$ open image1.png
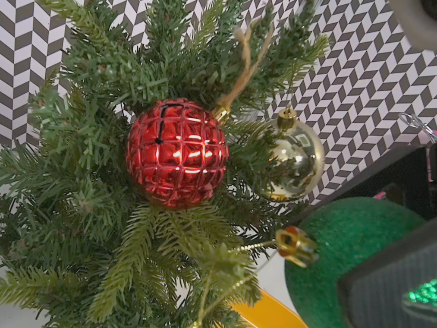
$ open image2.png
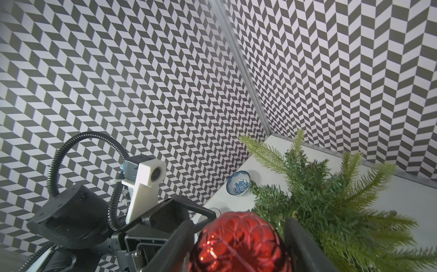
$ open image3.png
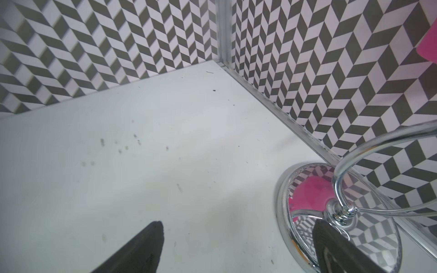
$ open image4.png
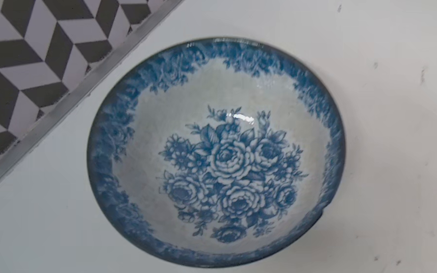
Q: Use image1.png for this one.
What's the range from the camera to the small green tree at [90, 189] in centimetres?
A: Approx. 13.3 centimeters
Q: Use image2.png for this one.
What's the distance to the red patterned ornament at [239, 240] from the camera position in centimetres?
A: Approx. 7.0 centimeters
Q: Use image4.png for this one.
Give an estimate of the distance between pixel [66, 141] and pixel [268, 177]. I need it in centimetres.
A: Approx. 16.6 centimeters
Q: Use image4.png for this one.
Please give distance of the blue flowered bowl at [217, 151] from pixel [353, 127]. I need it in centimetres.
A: Approx. 11.4 centimeters
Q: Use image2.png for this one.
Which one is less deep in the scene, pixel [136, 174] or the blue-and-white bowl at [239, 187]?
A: Pixel [136, 174]
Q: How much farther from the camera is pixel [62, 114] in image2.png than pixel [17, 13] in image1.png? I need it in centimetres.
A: 7.9 centimeters
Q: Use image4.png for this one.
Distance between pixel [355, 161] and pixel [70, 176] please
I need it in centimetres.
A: Approx. 21.8 centimeters
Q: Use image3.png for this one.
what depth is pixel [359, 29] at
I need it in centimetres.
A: Approx. 23.4 centimeters
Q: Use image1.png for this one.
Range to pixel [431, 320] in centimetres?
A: Approx. 9.8 centimeters
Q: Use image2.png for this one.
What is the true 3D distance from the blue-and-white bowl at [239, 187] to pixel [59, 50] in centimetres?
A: Approx. 77.0 centimeters
